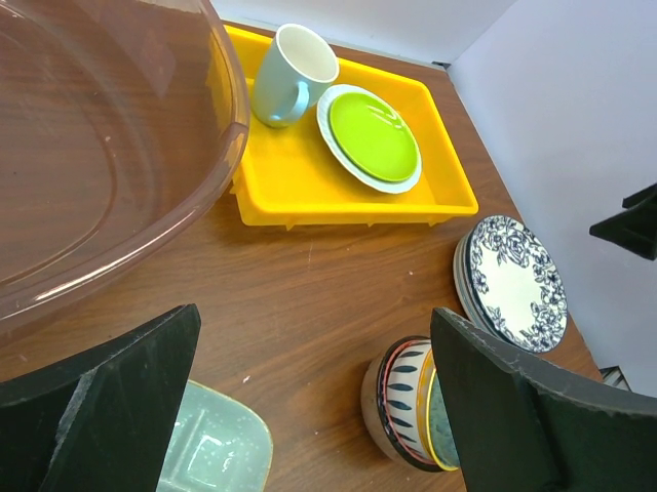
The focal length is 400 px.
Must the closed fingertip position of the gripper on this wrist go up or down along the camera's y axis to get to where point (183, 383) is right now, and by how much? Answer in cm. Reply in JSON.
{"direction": "down", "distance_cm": 2.1}

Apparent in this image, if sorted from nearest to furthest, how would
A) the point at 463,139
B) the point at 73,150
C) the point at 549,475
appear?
the point at 549,475, the point at 73,150, the point at 463,139

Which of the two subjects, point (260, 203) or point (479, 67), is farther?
point (479, 67)

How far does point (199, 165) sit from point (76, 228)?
0.461ft

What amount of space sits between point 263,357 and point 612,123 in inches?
28.91

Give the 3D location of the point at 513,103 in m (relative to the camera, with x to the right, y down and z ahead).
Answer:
(0.378, -0.310, 0.840)

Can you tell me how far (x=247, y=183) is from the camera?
0.391 m

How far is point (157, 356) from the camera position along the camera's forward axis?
11.3 cm

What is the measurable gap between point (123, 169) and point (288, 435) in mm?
302

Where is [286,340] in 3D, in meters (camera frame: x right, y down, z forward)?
(-0.050, 0.094, 0.413)

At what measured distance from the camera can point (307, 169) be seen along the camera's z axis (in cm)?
52.3

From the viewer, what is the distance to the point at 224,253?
0.414 metres

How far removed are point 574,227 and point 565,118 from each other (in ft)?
0.698

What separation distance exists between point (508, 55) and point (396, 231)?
1.767 feet

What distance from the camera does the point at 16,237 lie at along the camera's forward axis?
1.046 ft

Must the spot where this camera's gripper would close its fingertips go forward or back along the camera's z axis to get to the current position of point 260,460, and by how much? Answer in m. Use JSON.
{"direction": "forward", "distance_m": 0.181}

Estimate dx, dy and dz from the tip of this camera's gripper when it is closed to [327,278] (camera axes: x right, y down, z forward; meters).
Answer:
(0.000, 0.010, 0.327)

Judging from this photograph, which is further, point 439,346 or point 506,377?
point 439,346

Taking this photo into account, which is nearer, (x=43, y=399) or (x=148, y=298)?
(x=43, y=399)

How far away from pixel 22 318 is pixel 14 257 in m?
0.178

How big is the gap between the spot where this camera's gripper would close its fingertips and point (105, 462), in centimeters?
7.8

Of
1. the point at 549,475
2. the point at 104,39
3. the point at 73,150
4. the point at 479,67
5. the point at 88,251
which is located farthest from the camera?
the point at 479,67

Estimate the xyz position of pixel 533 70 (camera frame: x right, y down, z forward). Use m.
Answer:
(0.401, -0.363, 0.801)

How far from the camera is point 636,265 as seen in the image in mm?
715

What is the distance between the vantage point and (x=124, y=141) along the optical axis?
40.2cm

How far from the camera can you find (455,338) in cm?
12.0

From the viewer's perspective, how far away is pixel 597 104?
2.380ft
